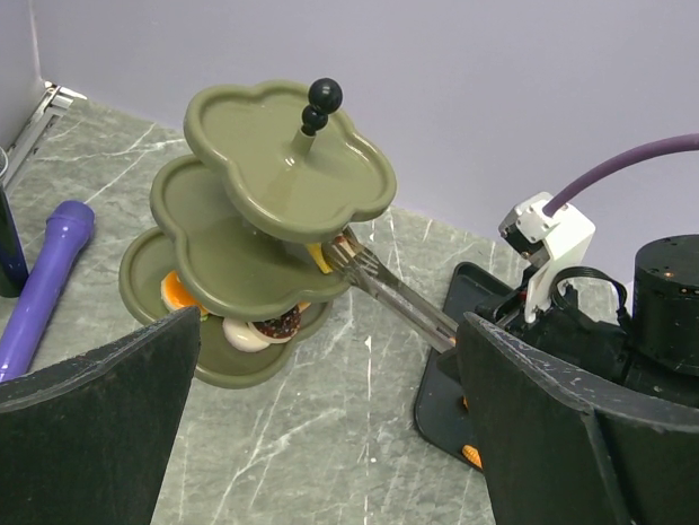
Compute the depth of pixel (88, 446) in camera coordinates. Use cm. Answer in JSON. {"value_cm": 8.5}
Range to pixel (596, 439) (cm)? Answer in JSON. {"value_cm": 6.6}
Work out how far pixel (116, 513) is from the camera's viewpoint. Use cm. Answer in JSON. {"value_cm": 9.5}
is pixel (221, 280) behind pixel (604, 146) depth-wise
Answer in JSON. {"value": false}
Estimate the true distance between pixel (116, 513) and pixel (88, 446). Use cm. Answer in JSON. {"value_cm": 2.2}
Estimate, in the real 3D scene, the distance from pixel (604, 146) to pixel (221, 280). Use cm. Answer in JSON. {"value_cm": 63.5}
